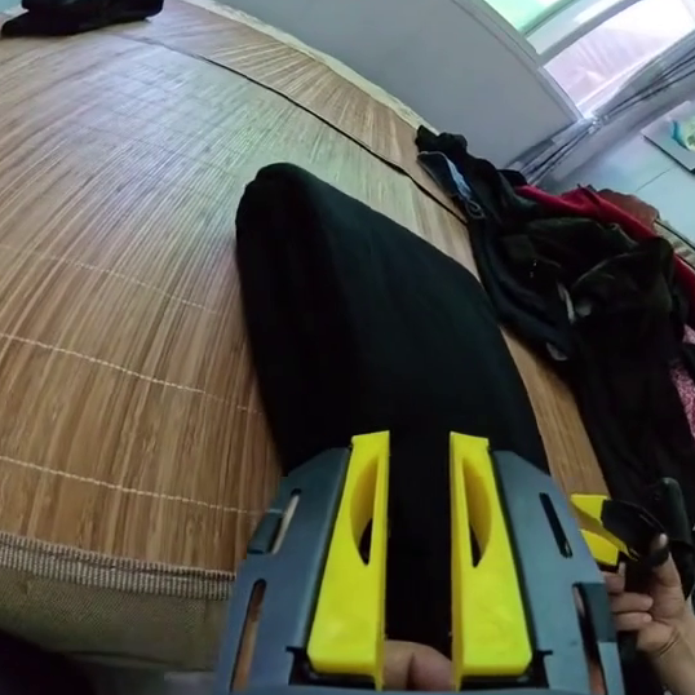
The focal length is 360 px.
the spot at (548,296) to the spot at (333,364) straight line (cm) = 66
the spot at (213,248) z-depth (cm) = 30
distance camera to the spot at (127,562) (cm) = 14
